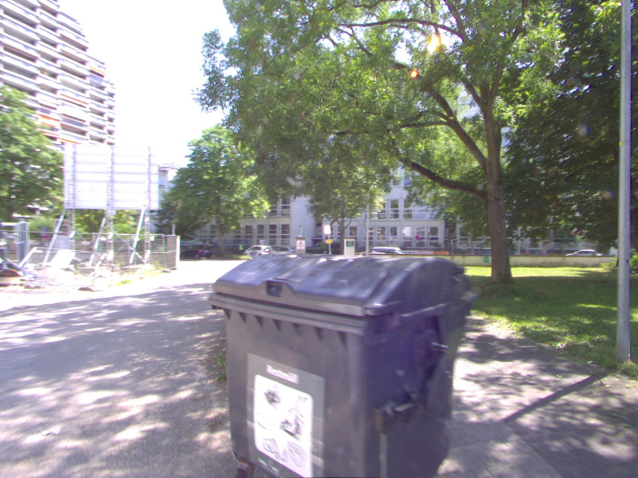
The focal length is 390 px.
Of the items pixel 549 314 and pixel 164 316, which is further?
pixel 164 316

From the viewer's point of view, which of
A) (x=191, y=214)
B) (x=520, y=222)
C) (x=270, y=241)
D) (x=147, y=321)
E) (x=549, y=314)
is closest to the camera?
(x=549, y=314)

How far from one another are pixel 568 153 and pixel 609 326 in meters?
10.5

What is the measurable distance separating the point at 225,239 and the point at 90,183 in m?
30.4

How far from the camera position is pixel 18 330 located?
24.3 ft

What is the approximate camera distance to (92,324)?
7.82 meters

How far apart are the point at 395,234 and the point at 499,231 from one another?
45124 mm

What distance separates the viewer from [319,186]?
1734 centimetres

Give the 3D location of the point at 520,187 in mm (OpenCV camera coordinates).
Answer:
(7243, -1773, 13868)

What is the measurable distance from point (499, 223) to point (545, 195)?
4666mm

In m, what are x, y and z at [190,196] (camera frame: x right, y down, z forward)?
(-12.96, -4.12, 40.25)

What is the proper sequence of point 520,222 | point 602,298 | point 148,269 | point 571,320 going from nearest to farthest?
point 571,320, point 602,298, point 520,222, point 148,269

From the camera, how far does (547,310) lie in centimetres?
770

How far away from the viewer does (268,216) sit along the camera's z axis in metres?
52.4

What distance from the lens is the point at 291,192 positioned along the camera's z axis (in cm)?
1457

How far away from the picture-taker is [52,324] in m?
7.86

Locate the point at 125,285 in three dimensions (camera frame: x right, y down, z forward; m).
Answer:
(-7.44, 1.74, 15.35)

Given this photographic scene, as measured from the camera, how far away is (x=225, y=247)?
2082 inches

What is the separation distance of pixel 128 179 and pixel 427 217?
39.8m

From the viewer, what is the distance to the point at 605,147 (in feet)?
43.8

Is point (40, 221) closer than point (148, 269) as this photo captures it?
No

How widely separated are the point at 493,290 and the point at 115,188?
20.9 meters

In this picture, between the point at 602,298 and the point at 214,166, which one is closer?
the point at 602,298
